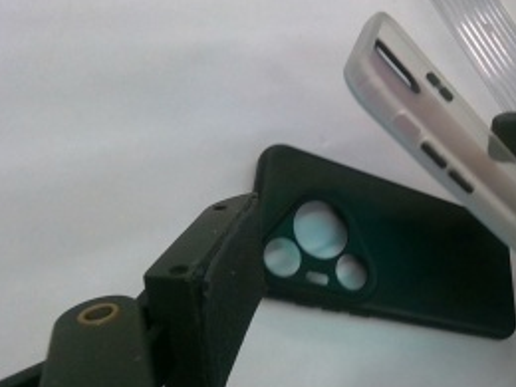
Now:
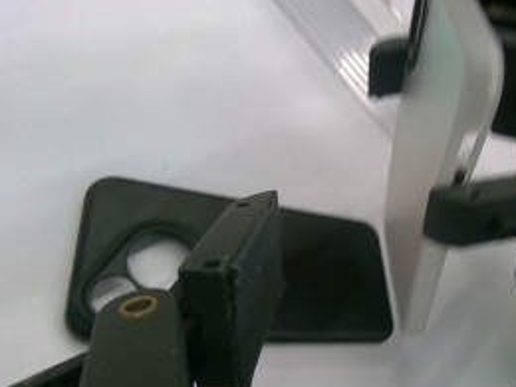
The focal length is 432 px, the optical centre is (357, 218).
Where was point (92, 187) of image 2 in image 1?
[264, 152]
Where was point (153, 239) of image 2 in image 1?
[316, 207]
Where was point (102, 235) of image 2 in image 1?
[273, 198]
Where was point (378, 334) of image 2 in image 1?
[500, 331]
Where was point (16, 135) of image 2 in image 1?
[204, 97]
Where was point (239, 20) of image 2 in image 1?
[388, 0]
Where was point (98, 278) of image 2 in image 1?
[270, 237]
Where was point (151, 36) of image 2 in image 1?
[313, 10]
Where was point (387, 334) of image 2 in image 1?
[510, 332]
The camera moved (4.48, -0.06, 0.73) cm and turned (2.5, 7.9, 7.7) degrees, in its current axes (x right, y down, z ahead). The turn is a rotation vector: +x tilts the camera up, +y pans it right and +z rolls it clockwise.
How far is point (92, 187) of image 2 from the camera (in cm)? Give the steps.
Match in image 1: (264, 152)
Lens distortion: small
Corrected for the turn = (264, 152) rotated by (-2.5, -7.9, -7.7) degrees = (193, 186)
Disparity in x = 193 - 92 = 101 px
Pixels from centre = 193 - 357 = -164 px
Depth = (focal length * move right - pixels from centre * move ahead) / disparity = (432 * 4.48 - (-164) * 0.73) / 101 = (1935.36 - (-119.72)) / 101 = 2055.08 / 101 = 20.3 cm
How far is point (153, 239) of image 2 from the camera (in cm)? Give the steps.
Match in image 1: (316, 207)
Lens distortion: small
Corrected for the turn = (316, 207) rotated by (-2.5, -7.9, -7.7) degrees = (255, 236)
Disparity in x = 255 - 153 = 102 px
Pixels from centre = 255 - 357 = -102 px
Depth = (focal length * move right - pixels from centre * move ahead) / disparity = (432 * 4.48 - (-102) * 0.73) / 102 = (1935.36 - (-74.46)) / 102 = 2009.82 / 102 = 19.7 cm
